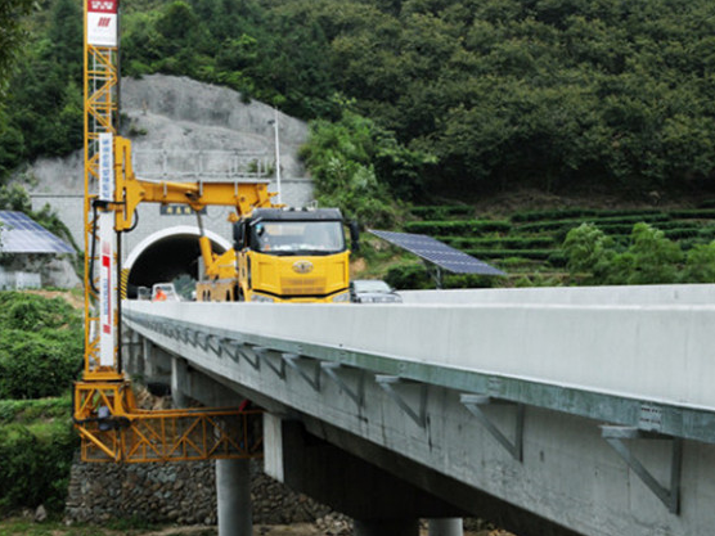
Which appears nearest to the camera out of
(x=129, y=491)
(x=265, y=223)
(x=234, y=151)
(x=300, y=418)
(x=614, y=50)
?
(x=300, y=418)

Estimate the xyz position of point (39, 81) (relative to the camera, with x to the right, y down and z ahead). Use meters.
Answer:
(-21.09, -12.36, 59.78)

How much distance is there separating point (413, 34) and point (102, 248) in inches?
2086

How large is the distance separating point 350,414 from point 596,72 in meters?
61.5

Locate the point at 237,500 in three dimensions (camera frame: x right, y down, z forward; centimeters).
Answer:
(-300, 580, 2247)

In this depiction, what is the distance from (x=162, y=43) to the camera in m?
63.9

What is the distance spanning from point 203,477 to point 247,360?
19.2 m

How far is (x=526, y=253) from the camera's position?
1887 inches

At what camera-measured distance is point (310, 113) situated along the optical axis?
6235cm

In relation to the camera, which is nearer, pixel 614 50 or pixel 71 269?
pixel 71 269

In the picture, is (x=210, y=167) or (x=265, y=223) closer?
(x=265, y=223)

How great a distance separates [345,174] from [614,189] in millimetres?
20252

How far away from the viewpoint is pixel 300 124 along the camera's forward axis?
61.2 m

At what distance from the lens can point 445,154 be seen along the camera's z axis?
60.9 m

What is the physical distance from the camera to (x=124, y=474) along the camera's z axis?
30099mm

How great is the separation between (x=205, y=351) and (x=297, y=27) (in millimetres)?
59605

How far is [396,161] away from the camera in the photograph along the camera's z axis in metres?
57.9

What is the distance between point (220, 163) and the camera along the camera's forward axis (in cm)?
5584

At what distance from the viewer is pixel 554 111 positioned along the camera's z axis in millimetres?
60233

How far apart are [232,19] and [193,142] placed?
16844mm

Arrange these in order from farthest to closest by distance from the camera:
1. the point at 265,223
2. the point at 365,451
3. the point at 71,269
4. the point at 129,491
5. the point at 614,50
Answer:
the point at 614,50 → the point at 71,269 → the point at 129,491 → the point at 265,223 → the point at 365,451

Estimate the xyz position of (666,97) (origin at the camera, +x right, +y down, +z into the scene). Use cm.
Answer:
(2098, -1160, 6163)

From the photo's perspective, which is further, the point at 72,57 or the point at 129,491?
the point at 72,57
